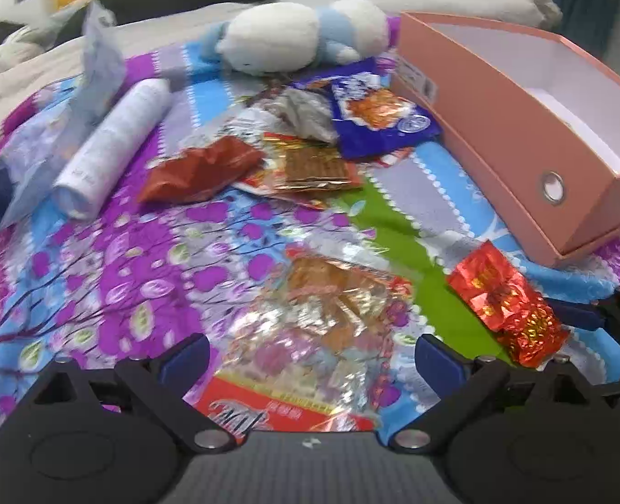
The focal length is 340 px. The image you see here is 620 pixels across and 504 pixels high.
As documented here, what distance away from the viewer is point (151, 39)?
1.469 ft

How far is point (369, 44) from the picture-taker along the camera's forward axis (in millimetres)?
389

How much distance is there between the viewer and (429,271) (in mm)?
252

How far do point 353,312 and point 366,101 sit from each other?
0.763ft

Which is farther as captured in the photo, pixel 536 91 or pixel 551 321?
pixel 536 91

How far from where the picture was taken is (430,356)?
12.3 centimetres

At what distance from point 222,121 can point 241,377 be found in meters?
0.28

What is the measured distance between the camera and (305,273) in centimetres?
24.3

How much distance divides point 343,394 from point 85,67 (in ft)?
1.28

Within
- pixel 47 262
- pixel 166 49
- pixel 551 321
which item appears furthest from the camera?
pixel 166 49

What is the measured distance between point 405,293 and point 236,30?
0.37m

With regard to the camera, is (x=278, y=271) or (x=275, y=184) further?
(x=275, y=184)

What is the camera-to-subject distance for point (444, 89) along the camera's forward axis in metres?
0.31

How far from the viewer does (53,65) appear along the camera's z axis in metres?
0.43

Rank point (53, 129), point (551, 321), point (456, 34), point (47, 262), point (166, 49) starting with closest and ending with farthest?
point (551, 321)
point (47, 262)
point (53, 129)
point (456, 34)
point (166, 49)

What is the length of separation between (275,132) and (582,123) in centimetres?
50.7

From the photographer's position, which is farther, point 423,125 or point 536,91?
point 536,91

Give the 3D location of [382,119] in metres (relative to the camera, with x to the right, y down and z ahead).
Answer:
(0.075, -0.140, 0.334)

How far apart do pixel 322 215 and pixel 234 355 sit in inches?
5.55

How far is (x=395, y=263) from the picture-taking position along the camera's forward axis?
253 millimetres

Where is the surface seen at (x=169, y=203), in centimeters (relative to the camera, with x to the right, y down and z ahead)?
(-12.8, -4.4, 29.1)

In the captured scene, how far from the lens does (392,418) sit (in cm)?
18.6

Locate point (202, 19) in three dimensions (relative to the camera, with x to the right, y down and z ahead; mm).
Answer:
(-200, -434, 502)
